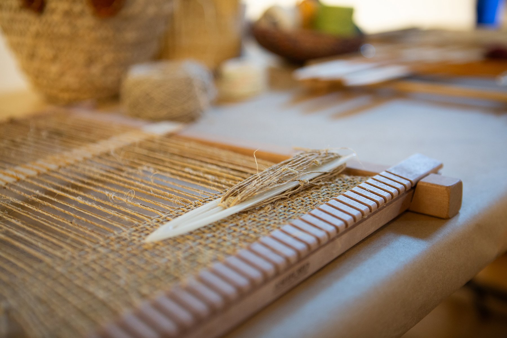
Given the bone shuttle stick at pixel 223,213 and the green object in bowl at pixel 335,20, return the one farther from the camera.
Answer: The green object in bowl.
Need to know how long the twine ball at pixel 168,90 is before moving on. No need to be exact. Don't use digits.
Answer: Twelve centimetres.
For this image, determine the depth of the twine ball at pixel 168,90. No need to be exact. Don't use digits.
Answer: Eighty-six centimetres.
